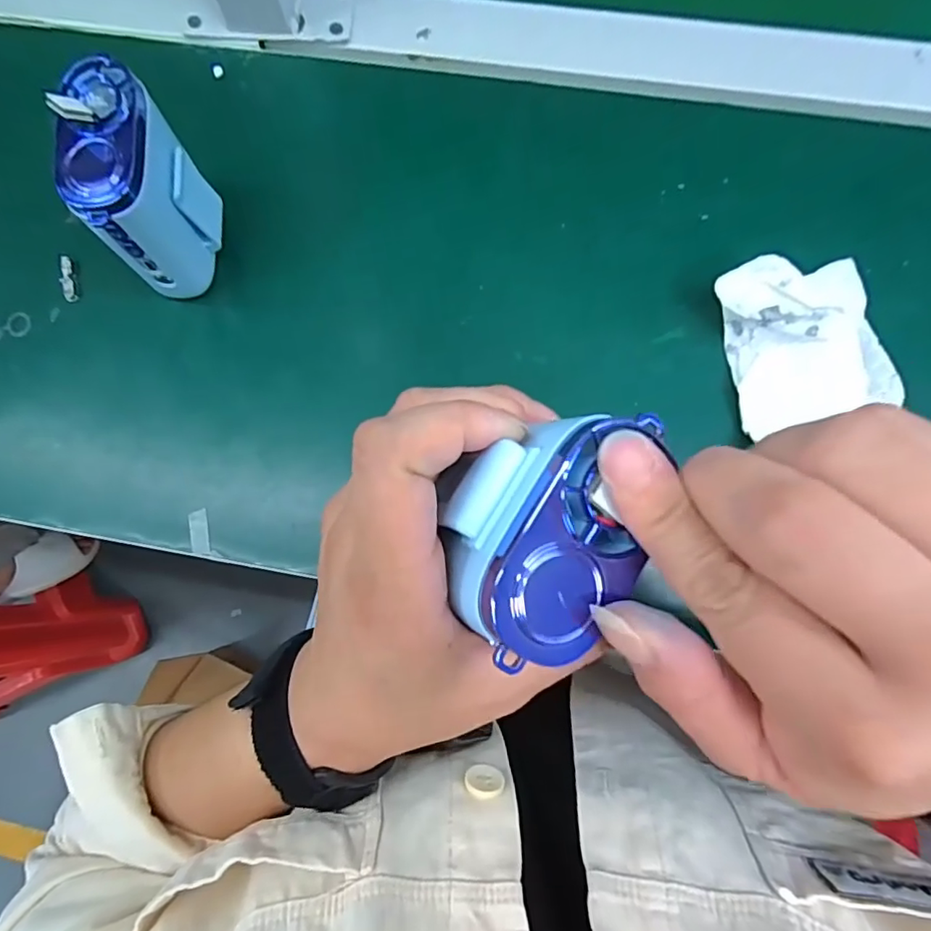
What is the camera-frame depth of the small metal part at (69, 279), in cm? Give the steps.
Opposite edges: (64, 254), (72, 303)
Actual size across the view ≈ 2.8 cm
Size in the image = √((72 - 64)² + (303 - 254)²) = 50 px
Focal length ≈ 550 px
Depth = focal length × actual size / size in the image = 550 × 2.8 / 50 = 30.8 cm
